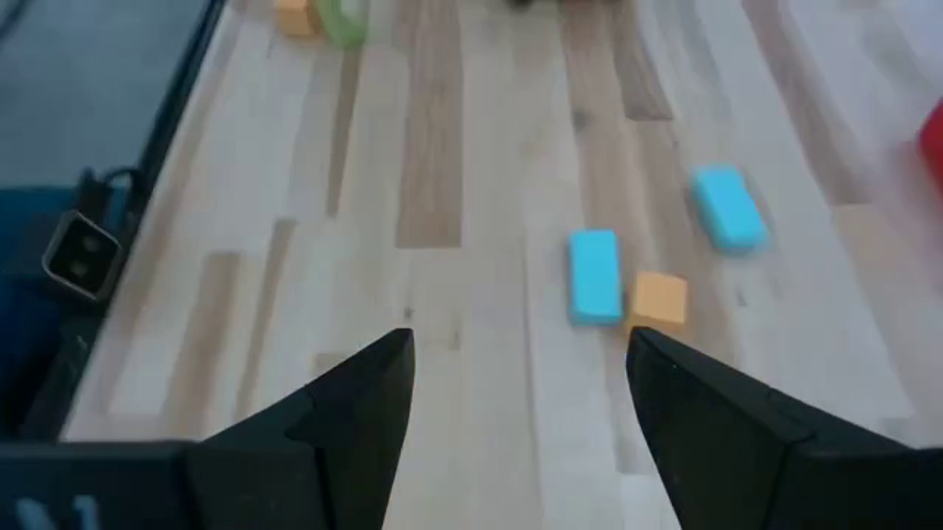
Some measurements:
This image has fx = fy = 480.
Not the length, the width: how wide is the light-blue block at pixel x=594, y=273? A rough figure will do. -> 3 cm
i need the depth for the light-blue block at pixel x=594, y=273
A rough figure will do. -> 30 cm
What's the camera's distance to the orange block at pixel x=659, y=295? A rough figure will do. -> 28 cm
